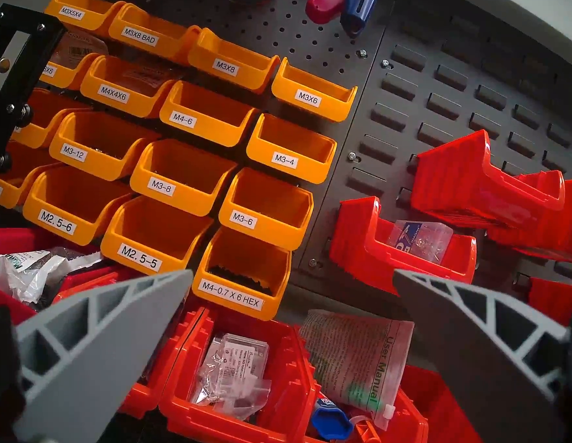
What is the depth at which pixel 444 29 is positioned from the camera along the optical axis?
435 mm

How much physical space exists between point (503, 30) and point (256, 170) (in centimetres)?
47.4

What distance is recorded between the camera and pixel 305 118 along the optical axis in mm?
417

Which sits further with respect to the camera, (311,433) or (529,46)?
(529,46)

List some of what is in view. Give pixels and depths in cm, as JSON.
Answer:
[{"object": "bins", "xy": [258, 261], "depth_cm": 39.1}]

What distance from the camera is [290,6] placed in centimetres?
41.9

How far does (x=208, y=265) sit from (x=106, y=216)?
0.12 metres

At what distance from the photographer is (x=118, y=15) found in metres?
0.32

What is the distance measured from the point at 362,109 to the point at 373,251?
249 mm

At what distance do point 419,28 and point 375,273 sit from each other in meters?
0.40

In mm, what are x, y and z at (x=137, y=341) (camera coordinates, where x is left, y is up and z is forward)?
(42, -34, 88)

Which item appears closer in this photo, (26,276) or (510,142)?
(26,276)

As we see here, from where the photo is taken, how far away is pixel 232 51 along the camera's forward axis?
15.55 inches

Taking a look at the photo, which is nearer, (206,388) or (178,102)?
(206,388)

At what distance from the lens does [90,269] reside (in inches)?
11.78

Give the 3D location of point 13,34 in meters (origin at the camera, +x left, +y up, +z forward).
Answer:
(0.280, 0.184, 0.254)

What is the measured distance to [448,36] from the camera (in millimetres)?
436

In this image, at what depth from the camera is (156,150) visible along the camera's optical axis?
0.35m
